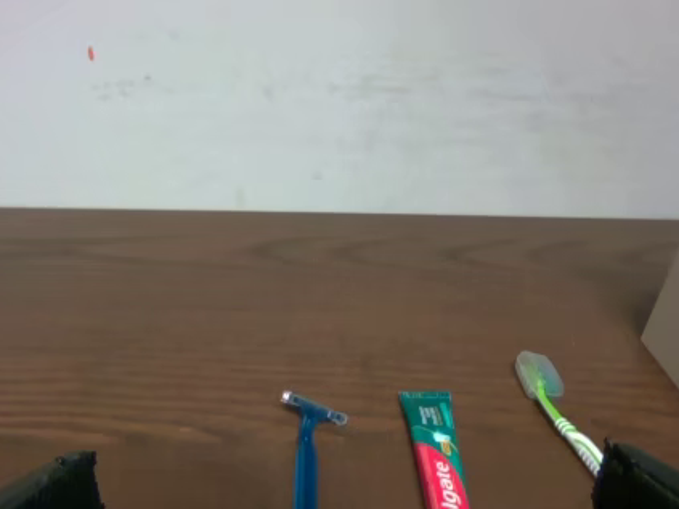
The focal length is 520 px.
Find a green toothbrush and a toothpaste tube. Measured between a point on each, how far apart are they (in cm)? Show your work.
Green toothbrush: at (538, 376), depth ≈ 36.6 cm
Toothpaste tube: at (424, 403), depth ≈ 34.1 cm
Offset in the image plane ≈ 8.6 cm
Depth offset = 36.6 − 34.1 = 2.5 cm
Straight-line distance = √(offset in the image plane² + depth offset²) = √(8.6² + 2.5²) = 9.0 cm
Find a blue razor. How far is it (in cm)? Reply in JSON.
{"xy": [313, 415], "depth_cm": 33.8}
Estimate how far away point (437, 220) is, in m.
0.620
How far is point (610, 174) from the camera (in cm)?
61.7
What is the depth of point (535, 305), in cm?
46.7
